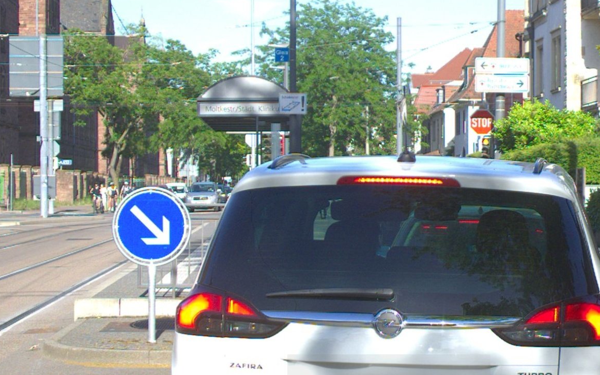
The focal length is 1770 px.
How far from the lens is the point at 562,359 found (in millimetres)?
6183

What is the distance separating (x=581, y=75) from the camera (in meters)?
66.9

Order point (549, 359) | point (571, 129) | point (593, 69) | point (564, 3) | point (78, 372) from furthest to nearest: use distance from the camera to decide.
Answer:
point (564, 3), point (593, 69), point (571, 129), point (78, 372), point (549, 359)

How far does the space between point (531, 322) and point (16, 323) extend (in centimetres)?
1346

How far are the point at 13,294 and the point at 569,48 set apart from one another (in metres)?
48.7

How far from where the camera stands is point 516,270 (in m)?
6.19

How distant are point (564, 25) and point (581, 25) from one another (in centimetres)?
396

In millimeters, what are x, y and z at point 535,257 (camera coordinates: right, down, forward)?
(835, 248, 6260)

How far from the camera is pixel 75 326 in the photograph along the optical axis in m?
18.3

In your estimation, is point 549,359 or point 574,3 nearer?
point 549,359

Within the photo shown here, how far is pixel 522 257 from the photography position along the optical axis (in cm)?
623

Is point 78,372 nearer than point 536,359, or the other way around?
point 536,359

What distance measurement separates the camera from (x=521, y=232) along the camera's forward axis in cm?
628

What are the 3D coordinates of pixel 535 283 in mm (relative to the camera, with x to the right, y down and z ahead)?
(834, 337, 6246)

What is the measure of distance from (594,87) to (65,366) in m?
53.7

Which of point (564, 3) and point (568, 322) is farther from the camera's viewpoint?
point (564, 3)

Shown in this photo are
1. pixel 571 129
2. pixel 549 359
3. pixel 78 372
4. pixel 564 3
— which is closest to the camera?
pixel 549 359

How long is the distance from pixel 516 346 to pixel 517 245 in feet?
1.18

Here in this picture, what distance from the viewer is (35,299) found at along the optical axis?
906 inches

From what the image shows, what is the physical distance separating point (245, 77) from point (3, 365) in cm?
1712

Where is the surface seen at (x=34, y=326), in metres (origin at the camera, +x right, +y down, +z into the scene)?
(-2.78, 1.45, 18.62)

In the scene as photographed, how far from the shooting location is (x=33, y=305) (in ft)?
72.1

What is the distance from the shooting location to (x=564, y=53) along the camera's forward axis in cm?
7099
